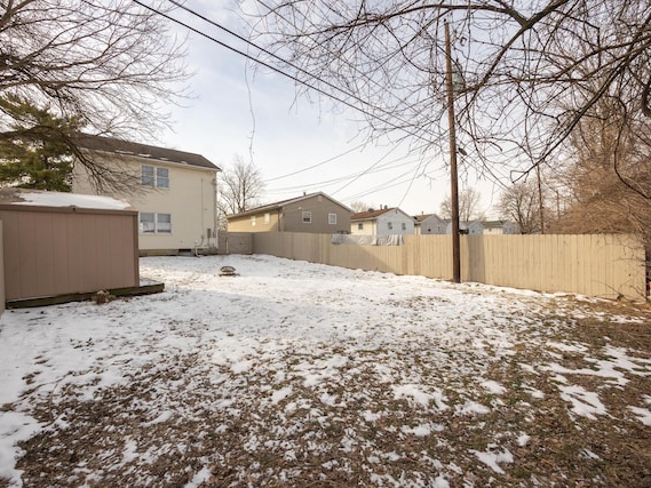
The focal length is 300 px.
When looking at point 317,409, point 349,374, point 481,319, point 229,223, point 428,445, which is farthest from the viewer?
point 229,223

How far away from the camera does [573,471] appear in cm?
214

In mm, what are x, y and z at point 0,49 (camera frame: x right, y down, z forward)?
(-6415, -3831, 5651)

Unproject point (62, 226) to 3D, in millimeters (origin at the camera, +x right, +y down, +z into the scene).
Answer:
(-5833, -376, 6397)

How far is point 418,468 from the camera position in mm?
2130

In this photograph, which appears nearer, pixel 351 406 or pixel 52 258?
pixel 351 406

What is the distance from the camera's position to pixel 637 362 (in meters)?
3.99

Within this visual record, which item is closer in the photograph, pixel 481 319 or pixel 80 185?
pixel 481 319

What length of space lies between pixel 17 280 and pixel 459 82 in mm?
8296

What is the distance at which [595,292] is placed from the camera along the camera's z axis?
7895 mm

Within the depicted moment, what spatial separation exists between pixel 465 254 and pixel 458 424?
8.63 metres

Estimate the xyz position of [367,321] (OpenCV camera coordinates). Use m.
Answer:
(0.79, 1.48, 5.73)

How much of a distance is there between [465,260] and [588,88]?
8.16 meters

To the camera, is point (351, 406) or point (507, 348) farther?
point (507, 348)

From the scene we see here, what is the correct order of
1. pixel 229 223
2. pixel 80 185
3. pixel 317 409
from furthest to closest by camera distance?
pixel 229 223, pixel 80 185, pixel 317 409

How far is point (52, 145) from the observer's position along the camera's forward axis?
312 inches

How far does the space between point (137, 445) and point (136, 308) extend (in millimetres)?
4770

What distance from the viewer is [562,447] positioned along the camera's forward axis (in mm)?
2379

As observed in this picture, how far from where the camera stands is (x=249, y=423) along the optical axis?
2579 millimetres

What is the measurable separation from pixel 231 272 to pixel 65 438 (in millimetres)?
9129

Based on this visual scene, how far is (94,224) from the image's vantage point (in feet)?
22.6

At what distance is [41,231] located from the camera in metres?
6.12

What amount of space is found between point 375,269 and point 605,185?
7.95 metres
